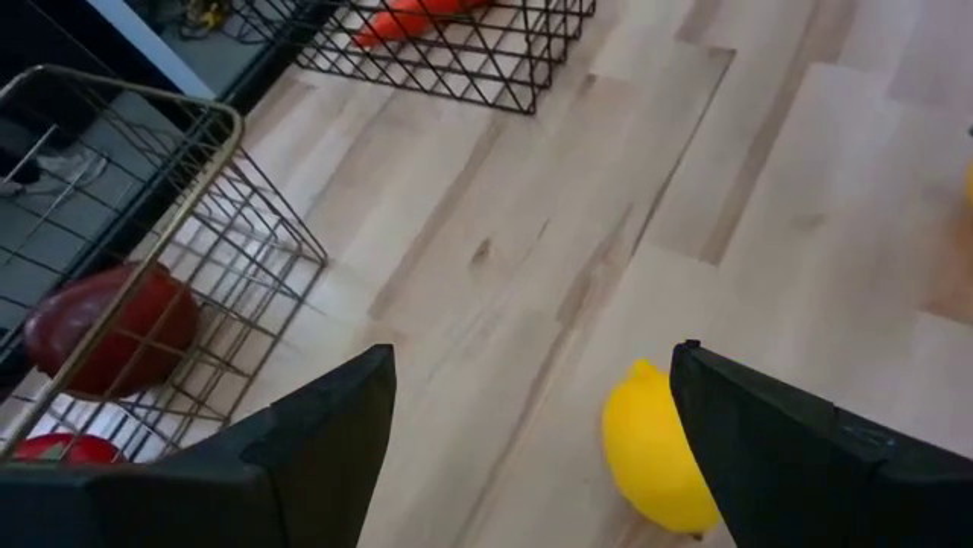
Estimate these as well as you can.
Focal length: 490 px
The distance from the fingertips to the red tomato at (93, 449) is 0.285 m.
The forward distance from the fingertips along the gripper's pointing direction to the yellow lemon at (649, 458) is 0.059 m.
In the end effector frame, the vertical misalignment between the approach axis and the yellow lemon at (649, 458) is 0.075 m down.
Aligning the TCP with the yellow lemon at (649, 458) requires a shift to the right.
